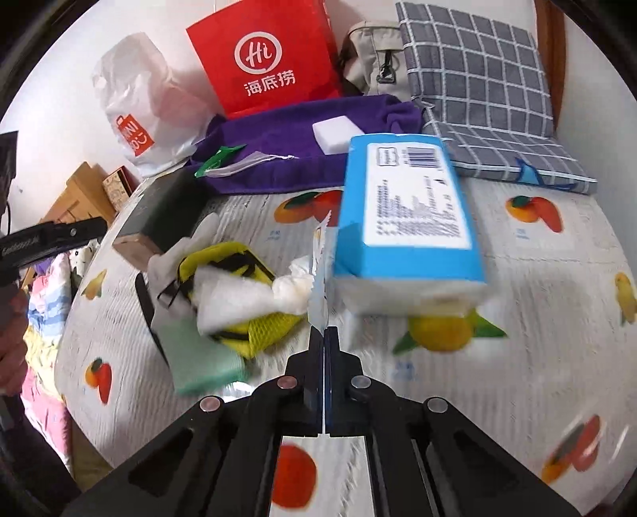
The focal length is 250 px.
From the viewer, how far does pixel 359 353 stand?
0.16 metres

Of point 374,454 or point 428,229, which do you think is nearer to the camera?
point 374,454

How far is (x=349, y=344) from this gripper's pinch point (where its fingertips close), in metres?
0.04

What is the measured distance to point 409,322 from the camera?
0.538 feet

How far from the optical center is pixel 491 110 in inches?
9.75

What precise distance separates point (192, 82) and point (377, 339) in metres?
0.60

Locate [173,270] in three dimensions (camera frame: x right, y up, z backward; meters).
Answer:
(-0.127, 0.001, -0.181)

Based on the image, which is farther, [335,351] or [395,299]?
[395,299]

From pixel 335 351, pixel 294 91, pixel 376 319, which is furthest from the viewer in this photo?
pixel 294 91

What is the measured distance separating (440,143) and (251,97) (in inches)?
14.19

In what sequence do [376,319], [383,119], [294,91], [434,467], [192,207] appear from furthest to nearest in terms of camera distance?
[294,91] → [383,119] → [192,207] → [376,319] → [434,467]

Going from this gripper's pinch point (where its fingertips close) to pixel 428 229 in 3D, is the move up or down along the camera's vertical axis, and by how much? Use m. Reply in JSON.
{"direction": "up", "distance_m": 0.061}

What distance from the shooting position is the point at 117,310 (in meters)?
0.24

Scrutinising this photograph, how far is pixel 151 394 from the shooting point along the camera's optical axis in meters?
0.17

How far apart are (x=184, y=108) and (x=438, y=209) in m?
0.48

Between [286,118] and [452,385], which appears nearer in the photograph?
[452,385]

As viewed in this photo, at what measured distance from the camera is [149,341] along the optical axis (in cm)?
20.0

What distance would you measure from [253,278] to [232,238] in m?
0.08

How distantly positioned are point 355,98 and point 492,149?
0.780 ft

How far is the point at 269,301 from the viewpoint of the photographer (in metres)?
0.15

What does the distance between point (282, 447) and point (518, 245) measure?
0.26 m

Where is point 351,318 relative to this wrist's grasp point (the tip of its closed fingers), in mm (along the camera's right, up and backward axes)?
(19, 2, -46)

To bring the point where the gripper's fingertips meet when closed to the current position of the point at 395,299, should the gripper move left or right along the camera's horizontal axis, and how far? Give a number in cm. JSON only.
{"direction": "right", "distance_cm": 4.3}

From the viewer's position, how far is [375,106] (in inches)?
12.68

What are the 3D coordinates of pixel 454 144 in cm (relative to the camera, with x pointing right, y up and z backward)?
(14.9, 14.5, -22.5)

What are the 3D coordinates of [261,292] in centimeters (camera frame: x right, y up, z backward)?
(-4.0, -1.4, -15.5)

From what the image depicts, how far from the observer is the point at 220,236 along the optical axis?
0.26 m
